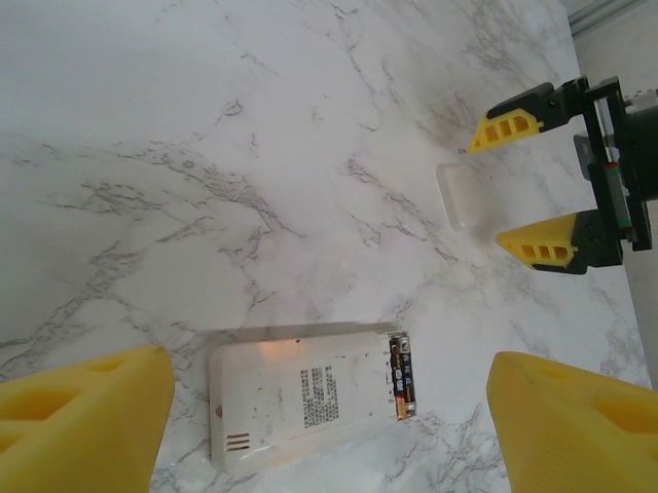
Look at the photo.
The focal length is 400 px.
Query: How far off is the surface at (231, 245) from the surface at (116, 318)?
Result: 6.1 centimetres
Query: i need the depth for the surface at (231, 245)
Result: 19.8 centimetres
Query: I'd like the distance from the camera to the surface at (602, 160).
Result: 24.2 centimetres
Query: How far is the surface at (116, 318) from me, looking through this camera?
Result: 15.9 centimetres
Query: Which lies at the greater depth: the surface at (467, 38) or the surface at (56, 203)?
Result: The surface at (467, 38)
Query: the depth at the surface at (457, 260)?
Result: 31.9 centimetres
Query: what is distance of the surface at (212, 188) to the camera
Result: 19.8 centimetres
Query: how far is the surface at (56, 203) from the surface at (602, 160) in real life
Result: 28.9 centimetres
